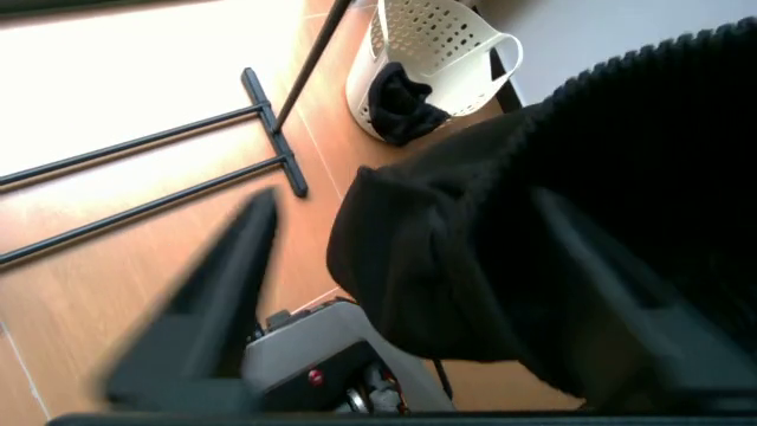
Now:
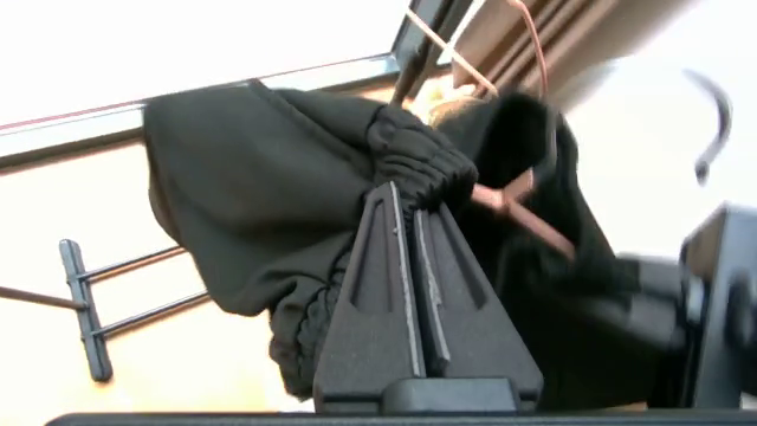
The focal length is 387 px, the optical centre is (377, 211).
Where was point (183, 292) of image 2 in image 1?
[87, 218]
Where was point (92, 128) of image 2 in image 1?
out of view
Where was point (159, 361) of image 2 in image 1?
[63, 300]
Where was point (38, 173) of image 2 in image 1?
out of view
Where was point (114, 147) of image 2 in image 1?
out of view
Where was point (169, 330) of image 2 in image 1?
[73, 263]
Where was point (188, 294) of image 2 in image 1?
[94, 219]
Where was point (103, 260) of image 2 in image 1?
out of view
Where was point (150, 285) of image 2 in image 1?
[39, 211]
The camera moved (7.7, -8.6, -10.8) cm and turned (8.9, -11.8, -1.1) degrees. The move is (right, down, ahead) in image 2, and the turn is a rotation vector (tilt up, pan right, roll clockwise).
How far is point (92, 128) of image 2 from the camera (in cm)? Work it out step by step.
In image 1: out of view, so can't triangulate
Estimated depth ≈ 121.8 cm
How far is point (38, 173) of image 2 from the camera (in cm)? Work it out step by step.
In image 1: out of view, so can't triangulate
Estimated depth ≈ 119.7 cm
